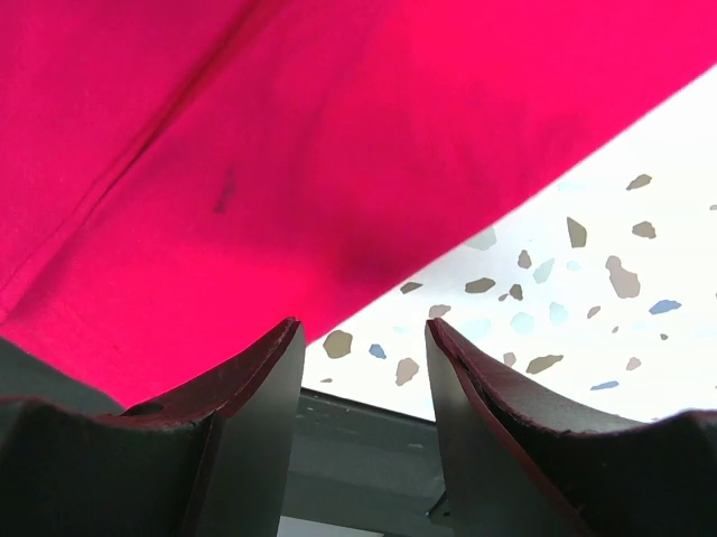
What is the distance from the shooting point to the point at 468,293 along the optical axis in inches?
8.16

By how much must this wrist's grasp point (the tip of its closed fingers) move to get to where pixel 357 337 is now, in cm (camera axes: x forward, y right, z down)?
(6.9, -0.3, 1.3)

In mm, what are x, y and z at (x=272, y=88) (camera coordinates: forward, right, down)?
(149, -32, -63)

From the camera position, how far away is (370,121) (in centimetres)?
15.7

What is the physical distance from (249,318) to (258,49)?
113 millimetres

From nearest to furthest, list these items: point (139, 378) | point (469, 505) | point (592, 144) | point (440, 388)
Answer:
point (469, 505) < point (440, 388) < point (592, 144) < point (139, 378)

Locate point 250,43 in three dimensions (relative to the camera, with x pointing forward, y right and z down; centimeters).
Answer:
(14.0, -3.7, -7.4)

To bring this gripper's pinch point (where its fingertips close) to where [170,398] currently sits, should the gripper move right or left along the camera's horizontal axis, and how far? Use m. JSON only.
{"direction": "left", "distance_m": 0.035}

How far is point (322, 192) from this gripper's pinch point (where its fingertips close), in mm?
56

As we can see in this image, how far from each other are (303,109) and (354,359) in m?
0.126

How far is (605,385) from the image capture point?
0.819 feet

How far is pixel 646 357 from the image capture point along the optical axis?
239 millimetres

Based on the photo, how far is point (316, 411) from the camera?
243mm

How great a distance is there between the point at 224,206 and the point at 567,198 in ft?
0.458

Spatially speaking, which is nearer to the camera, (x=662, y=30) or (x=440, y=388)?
(x=440, y=388)

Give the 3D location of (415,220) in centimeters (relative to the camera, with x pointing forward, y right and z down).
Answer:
(18.1, 2.0, -2.2)

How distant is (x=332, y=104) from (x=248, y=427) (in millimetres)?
113

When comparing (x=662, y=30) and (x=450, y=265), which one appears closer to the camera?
(x=662, y=30)

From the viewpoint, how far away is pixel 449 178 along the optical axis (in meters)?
0.172

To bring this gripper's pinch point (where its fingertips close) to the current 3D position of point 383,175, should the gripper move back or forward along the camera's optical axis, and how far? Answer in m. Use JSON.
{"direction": "forward", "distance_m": 0.019}

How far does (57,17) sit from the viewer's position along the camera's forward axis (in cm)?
13.3

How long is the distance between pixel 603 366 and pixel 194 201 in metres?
0.224

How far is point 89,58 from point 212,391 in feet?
0.403

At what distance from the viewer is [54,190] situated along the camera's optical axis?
16.3 centimetres

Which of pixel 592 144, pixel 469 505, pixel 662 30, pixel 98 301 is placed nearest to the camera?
pixel 469 505

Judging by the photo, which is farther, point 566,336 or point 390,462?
point 390,462

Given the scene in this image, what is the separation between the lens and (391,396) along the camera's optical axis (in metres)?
0.244
